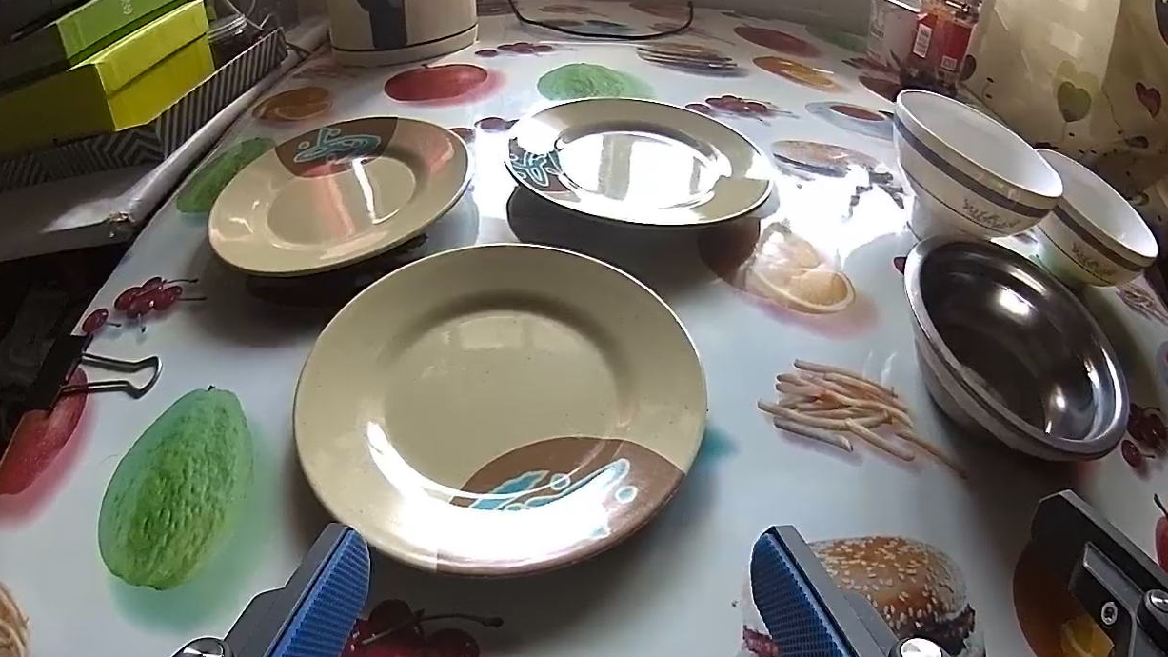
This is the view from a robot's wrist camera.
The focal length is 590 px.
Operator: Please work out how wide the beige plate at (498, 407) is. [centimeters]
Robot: 14.7 centimeters
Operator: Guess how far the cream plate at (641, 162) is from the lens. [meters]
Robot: 0.319 meters
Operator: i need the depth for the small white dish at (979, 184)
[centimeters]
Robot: 22.0 centimeters
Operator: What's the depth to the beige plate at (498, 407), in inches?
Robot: 8.4 inches
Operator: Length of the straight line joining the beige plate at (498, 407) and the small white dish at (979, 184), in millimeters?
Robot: 253 millimeters
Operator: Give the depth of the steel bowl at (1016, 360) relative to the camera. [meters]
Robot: 0.224 meters
